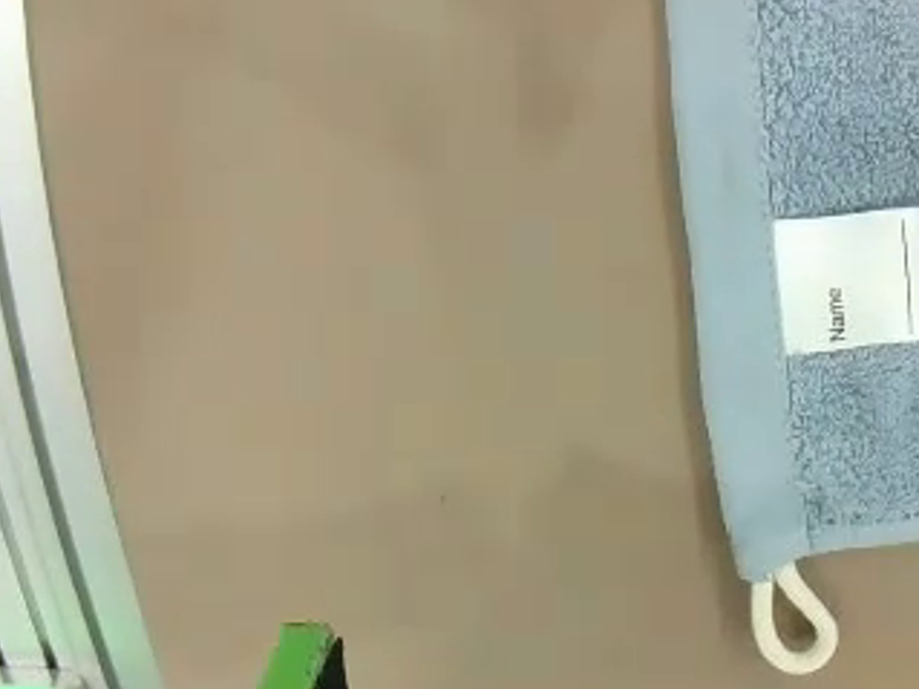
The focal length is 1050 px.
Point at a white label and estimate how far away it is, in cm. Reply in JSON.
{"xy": [854, 272], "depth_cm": 22.3}
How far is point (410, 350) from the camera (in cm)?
22.7
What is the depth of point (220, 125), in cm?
20.8
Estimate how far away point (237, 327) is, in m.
0.224
